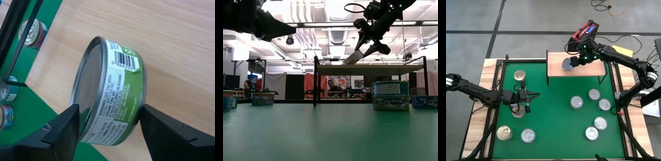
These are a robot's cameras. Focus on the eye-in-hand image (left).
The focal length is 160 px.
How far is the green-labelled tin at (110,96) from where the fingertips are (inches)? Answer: around 0.8 inches
